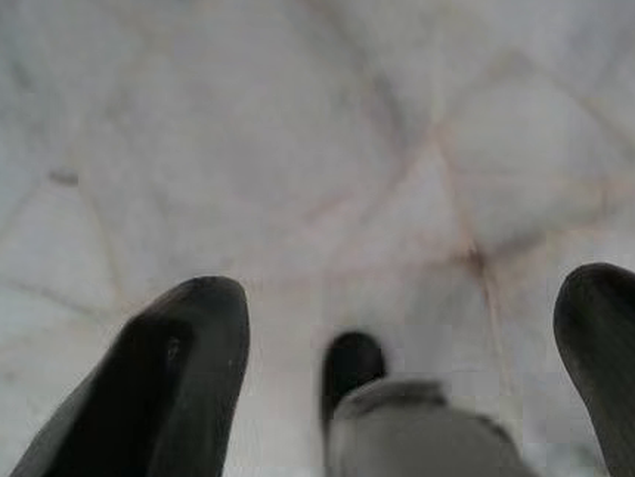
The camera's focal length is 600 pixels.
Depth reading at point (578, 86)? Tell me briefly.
Roughly 67.4 cm.
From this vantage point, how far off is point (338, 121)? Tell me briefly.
Approximately 67.4 cm.
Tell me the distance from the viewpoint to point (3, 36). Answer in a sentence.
Point (3, 36) sits about 70.2 cm away.
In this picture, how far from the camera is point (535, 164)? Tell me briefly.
66.1 cm or so.
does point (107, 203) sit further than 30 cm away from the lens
yes
